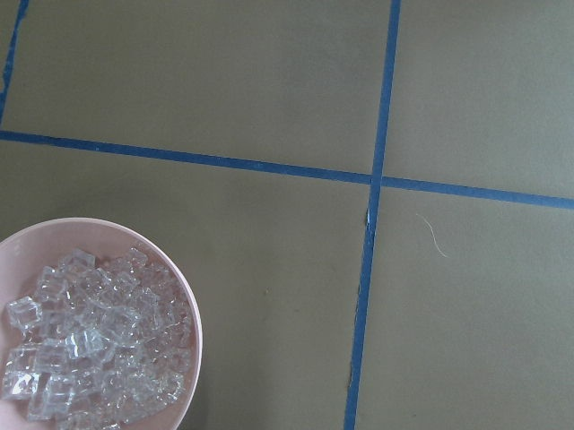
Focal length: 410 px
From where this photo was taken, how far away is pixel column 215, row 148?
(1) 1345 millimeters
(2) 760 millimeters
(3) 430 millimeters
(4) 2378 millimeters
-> (3) 430 millimeters
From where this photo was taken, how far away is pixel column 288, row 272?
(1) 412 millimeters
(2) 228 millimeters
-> (1) 412 millimeters
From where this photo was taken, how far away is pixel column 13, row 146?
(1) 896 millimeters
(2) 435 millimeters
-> (2) 435 millimeters
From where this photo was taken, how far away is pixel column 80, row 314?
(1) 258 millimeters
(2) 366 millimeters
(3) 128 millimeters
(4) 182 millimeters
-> (2) 366 millimeters
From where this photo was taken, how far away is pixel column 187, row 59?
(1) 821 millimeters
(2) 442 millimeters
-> (2) 442 millimeters
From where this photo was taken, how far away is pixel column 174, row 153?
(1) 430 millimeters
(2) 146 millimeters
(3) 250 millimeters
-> (1) 430 millimeters
